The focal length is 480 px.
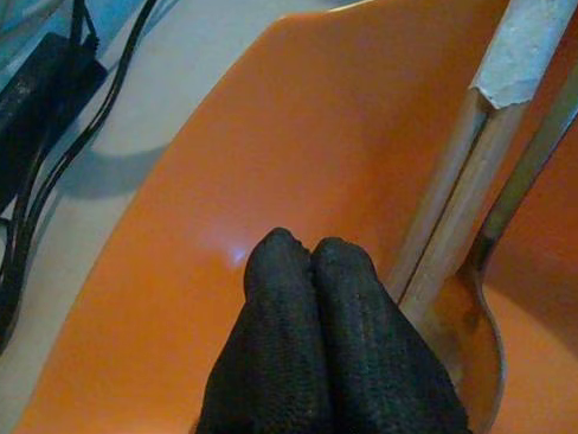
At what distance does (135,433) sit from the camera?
0.133m

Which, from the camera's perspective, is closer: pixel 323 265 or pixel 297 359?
pixel 297 359

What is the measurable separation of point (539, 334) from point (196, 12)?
0.947ft

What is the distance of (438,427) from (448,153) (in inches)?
2.59

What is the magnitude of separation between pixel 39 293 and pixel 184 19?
0.200 m

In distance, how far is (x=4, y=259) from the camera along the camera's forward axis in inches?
10.79

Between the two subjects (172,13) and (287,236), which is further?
(172,13)

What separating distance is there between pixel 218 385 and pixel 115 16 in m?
0.360

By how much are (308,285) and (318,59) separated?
8.3 cm

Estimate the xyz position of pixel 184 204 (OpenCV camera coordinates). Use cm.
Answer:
(-3.4, -0.4, 15.4)

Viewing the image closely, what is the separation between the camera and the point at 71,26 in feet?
1.033

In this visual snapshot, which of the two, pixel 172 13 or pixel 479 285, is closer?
pixel 479 285

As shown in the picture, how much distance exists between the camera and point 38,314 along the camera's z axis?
256 millimetres

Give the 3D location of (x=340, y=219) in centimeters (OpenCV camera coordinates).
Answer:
(1.7, 0.1, 16.0)

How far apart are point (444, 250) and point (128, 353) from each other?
0.311ft

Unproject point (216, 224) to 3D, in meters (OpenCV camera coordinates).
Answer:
(-0.024, 0.003, 0.158)

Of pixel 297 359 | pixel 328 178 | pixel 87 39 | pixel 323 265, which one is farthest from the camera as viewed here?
pixel 87 39

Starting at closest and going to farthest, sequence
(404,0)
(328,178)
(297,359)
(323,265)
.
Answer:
(297,359) → (323,265) → (404,0) → (328,178)

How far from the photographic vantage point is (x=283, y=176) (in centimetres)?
15.8

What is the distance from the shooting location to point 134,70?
1.073 feet

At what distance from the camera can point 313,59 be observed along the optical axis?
0.458ft

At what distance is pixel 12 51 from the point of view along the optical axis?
0.334 metres

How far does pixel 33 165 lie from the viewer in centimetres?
30.4
